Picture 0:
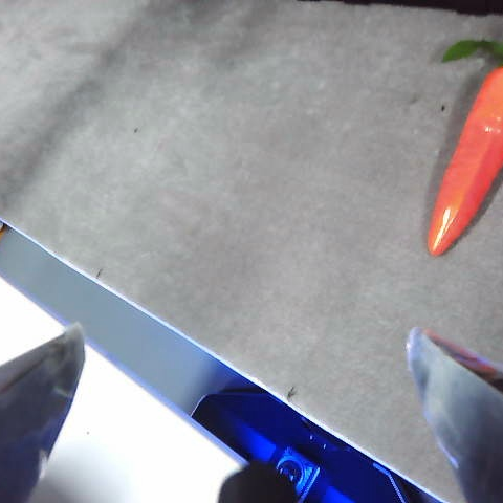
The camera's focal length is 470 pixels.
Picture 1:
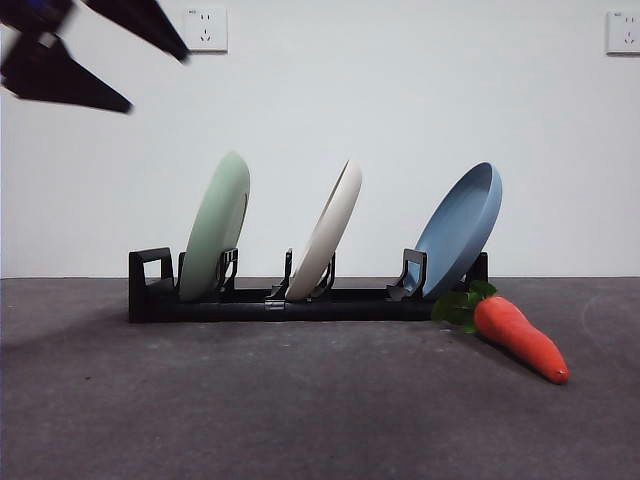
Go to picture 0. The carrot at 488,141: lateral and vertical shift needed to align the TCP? 15.8 cm to the right and 2.6 cm up should do it.
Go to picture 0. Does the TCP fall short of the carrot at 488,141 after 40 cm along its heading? no
